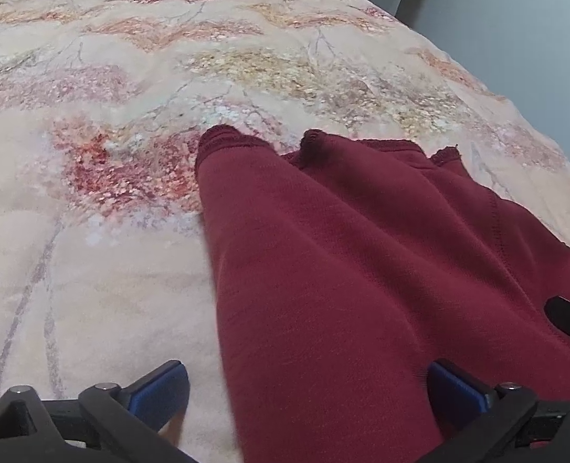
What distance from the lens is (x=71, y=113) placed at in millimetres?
281

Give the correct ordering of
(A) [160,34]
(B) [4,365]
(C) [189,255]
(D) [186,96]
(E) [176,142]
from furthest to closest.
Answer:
(A) [160,34] → (D) [186,96] → (E) [176,142] → (C) [189,255] → (B) [4,365]

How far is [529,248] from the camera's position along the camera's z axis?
0.739ft

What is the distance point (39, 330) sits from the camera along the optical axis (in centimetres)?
15.3

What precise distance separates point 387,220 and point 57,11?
746 mm

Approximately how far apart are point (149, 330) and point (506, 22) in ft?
6.70

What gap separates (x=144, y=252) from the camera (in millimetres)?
197

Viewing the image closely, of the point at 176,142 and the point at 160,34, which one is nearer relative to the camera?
the point at 176,142

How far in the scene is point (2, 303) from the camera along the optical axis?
0.16 meters

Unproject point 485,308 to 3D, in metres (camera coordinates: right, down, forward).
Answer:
(0.087, 0.032, 0.153)

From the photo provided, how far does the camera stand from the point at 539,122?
1410 mm

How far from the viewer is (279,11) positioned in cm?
67.7

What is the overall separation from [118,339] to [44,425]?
0.09 metres

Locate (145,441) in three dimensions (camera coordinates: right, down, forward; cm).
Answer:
(-2.9, 4.2, 6.9)

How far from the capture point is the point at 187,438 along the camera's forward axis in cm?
12.9

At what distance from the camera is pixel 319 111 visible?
1.162 ft

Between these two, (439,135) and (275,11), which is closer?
(439,135)

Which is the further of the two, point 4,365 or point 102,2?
point 102,2

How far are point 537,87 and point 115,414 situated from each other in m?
1.88

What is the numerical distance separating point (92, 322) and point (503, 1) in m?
2.12

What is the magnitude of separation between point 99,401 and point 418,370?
10.4 centimetres

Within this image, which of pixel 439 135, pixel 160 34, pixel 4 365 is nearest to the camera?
pixel 4 365

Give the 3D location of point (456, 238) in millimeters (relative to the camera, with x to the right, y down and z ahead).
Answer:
(90, 2, 194)
